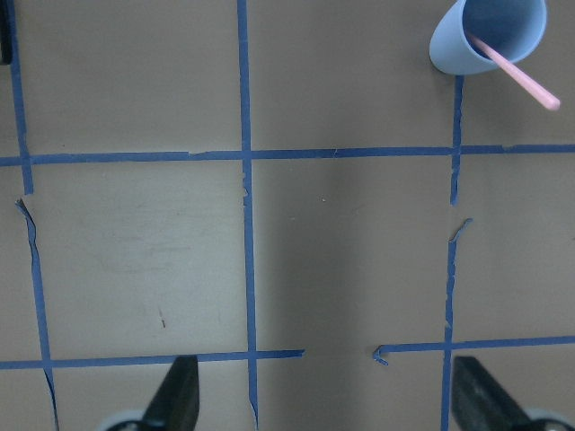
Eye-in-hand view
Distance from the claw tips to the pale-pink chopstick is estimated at 11.3 inches.
